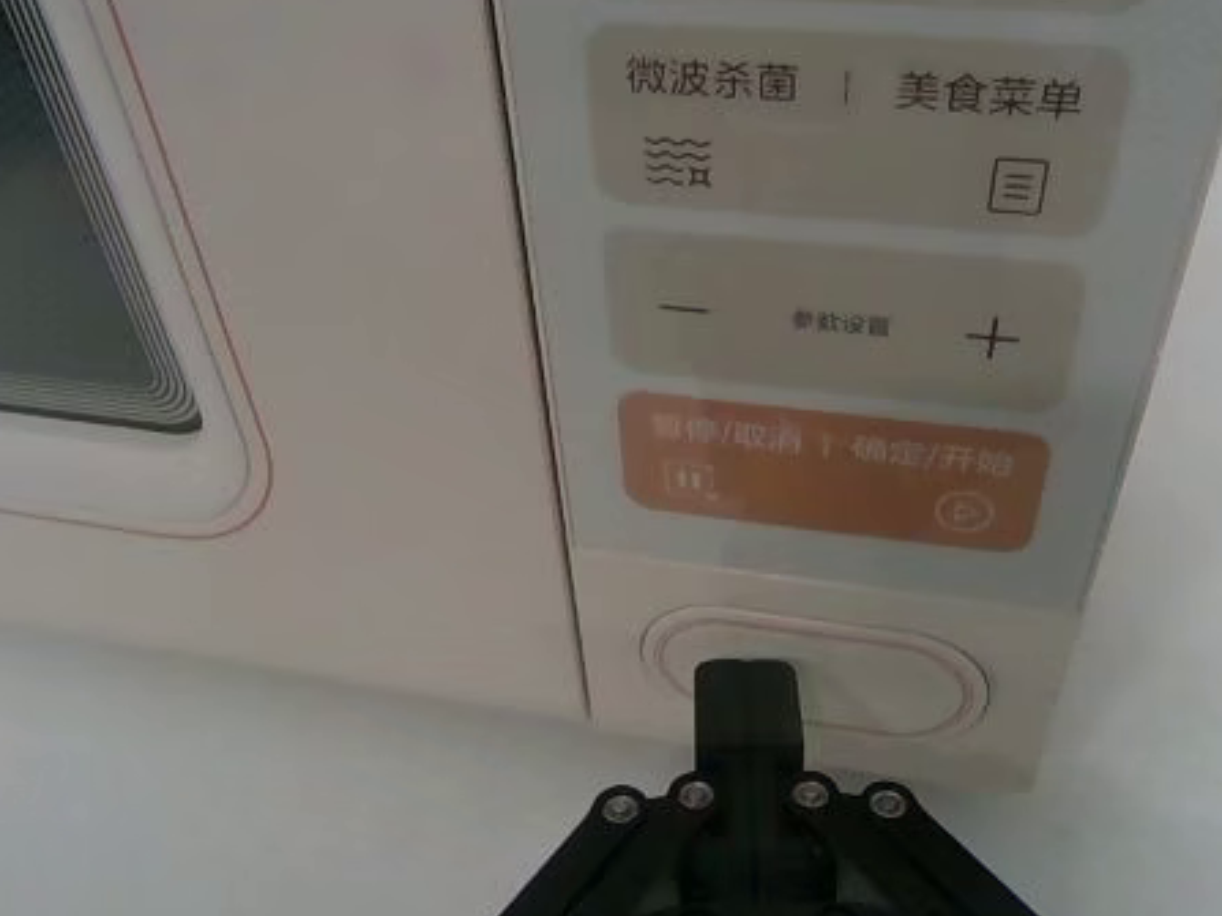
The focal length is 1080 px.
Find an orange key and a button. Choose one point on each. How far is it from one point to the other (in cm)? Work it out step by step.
Orange key: at (829, 471), depth ≈ 15.2 cm
Button: at (898, 682), depth ≈ 17.7 cm
Offset in the image plane ≈ 4.1 cm
Depth offset = 17.7 - 15.2 = 2.5 cm
Total distance = √(offset in the image plane² + depth offset²) = √(4.1² + 2.5²) = 4.8 cm
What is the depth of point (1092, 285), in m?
0.127
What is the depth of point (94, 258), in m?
0.164
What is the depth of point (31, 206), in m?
0.161
